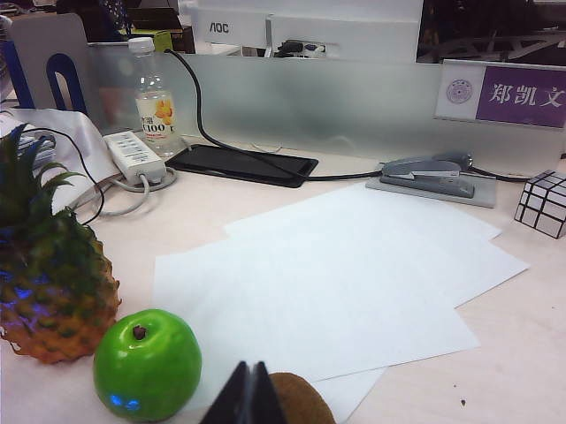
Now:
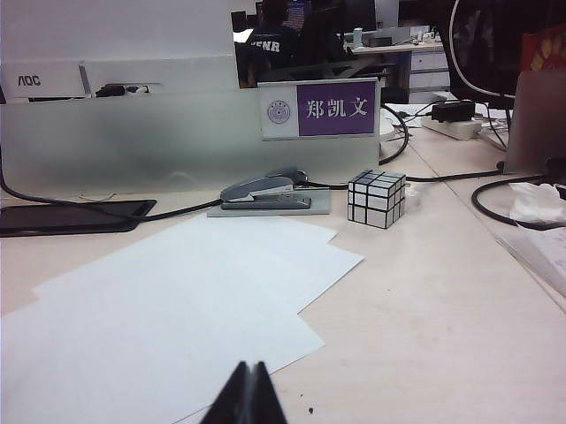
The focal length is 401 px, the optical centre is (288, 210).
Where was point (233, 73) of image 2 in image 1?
[414, 43]
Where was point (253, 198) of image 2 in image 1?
[414, 177]
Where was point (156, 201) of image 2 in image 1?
[317, 162]
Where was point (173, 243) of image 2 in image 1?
[335, 208]
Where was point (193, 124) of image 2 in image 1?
[366, 93]
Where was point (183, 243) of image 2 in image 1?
[344, 210]
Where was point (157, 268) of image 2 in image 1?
[322, 230]
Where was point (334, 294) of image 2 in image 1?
[493, 298]
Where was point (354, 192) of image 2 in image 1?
[530, 193]
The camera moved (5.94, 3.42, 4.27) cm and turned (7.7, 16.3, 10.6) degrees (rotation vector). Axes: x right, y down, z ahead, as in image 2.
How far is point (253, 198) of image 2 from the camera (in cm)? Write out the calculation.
Match in image 1: (414, 177)
Lens distortion: small
Corrected for the turn = (414, 177) rotated by (-7.7, -16.3, -10.6) degrees = (293, 220)
Parallax in x = 293 - 253 = 40 px
Pixels from centre = 293 - 288 = 5 px
Depth = (focal length * move right - pixels from centre * move ahead) / parallax = (401 * 5.94 - 5 * 4.27) / 40 = (2381.94 - 21.35) / 40 = 2360.59 / 40 = 59.0 cm
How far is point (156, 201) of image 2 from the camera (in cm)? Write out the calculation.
Match in image 1: (317, 162)
Lens distortion: small
Corrected for the turn = (317, 162) rotated by (-7.7, -16.3, -10.6) degrees = (198, 222)
Parallax in x = 198 - 156 = 42 px
Pixels from centre = 198 - 288 = -90 px
Depth = (focal length * move right - pixels from centre * move ahead) / parallax = (401 * 5.94 - (-90) * 4.27) / 42 = (2381.94 - (-384.3)) / 42 = 2766.24 / 42 = 65.9 cm
